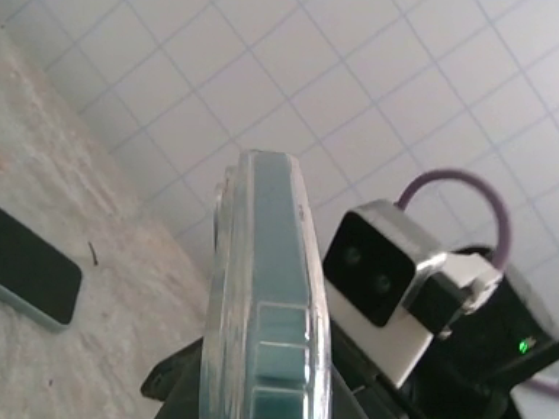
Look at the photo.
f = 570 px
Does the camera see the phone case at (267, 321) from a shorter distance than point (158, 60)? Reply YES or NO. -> YES
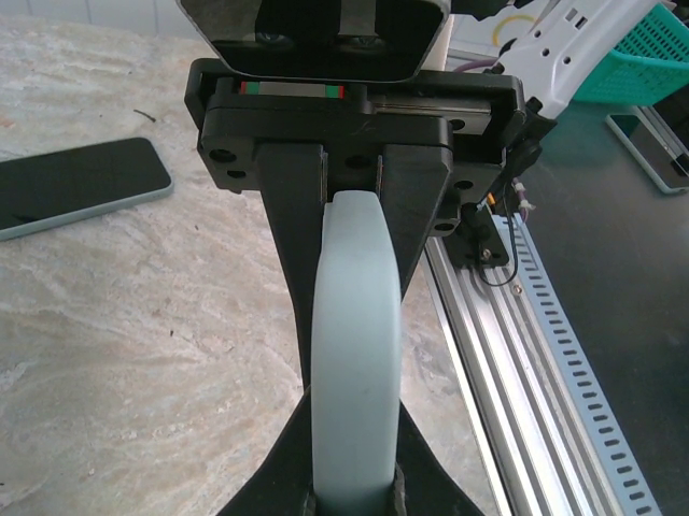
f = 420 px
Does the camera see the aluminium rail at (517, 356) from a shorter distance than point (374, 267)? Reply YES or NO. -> NO
